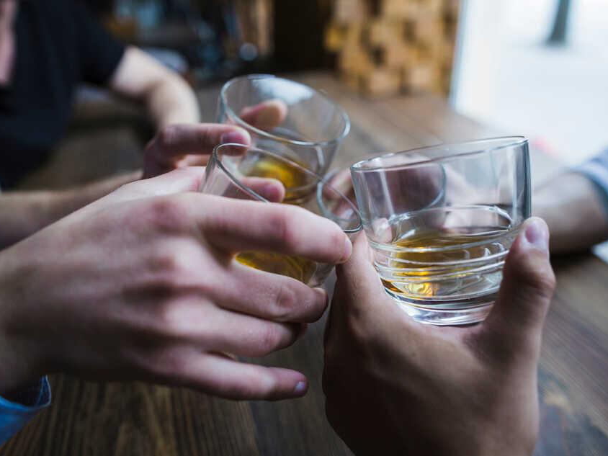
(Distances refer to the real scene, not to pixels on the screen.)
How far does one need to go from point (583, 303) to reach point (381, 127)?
635 mm

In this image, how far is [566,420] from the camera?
0.40 metres

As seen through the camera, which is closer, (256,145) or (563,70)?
(256,145)

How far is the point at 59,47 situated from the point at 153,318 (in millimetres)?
1209

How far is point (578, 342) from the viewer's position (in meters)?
0.48

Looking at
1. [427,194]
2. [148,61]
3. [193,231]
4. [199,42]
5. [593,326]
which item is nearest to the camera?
[193,231]

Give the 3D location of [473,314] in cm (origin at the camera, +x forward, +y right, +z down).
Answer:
(38, 14, 7)

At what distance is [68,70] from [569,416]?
4.42ft

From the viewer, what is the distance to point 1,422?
35 cm

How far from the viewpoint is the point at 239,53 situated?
4058 mm

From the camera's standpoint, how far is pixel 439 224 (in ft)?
1.42

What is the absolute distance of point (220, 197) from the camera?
294 millimetres

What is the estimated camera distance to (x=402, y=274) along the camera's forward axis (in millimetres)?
375

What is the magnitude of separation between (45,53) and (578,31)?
3.21m

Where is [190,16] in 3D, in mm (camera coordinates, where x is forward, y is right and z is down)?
(4922, -1207, -2248)

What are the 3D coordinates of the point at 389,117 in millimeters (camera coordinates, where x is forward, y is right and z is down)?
(1121, 209, -270)

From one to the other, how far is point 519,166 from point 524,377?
160 mm

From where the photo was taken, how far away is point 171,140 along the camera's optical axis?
1.55 feet

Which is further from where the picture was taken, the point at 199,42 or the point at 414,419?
the point at 199,42

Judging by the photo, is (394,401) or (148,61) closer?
(394,401)

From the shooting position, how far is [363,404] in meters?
0.32

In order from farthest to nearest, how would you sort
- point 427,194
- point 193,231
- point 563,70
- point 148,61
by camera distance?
point 563,70
point 148,61
point 427,194
point 193,231

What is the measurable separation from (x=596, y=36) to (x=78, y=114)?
3209 millimetres
